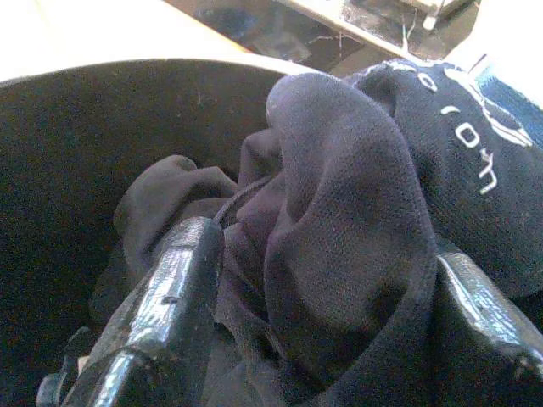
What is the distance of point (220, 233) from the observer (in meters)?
0.10

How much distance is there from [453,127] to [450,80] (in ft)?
0.07

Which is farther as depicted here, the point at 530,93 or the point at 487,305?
the point at 530,93

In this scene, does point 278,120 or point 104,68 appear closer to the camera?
point 278,120

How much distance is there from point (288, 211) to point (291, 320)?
0.03 meters

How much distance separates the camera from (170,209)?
18.9 centimetres

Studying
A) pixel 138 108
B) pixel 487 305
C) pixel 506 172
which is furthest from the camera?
pixel 138 108

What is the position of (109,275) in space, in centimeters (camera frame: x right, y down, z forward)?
(-12.1, 5.5, 25.4)

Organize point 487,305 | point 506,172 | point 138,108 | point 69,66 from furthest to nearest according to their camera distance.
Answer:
point 138,108 → point 69,66 → point 506,172 → point 487,305

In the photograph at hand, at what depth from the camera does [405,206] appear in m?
0.07

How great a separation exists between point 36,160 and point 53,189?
0.075 ft

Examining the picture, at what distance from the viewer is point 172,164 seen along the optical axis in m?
0.21

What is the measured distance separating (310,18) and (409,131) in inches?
15.15

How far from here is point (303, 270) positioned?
9.1cm

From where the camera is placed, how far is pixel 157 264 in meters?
0.07

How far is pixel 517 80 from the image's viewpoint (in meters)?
0.21

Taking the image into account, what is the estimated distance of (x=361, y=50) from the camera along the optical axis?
0.39 m

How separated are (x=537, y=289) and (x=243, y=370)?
3.66 inches

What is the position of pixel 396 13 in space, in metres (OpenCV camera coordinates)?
(0.151, -0.231, 0.413)

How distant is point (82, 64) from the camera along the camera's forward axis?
0.518ft

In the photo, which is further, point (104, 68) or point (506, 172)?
point (104, 68)

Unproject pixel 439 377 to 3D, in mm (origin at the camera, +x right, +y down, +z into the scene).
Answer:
(36, 38, 74)

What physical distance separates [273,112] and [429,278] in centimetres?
6.6
